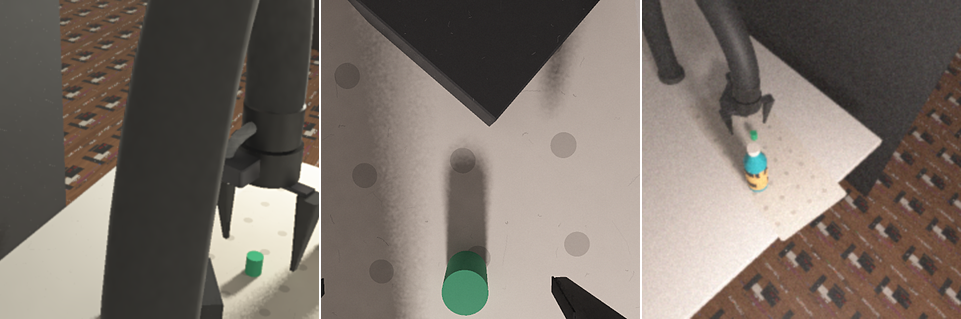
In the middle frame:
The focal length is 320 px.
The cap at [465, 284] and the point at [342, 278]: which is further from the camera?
the point at [342, 278]
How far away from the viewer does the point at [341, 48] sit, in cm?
17 centimeters
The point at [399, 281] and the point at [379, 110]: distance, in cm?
10 centimeters
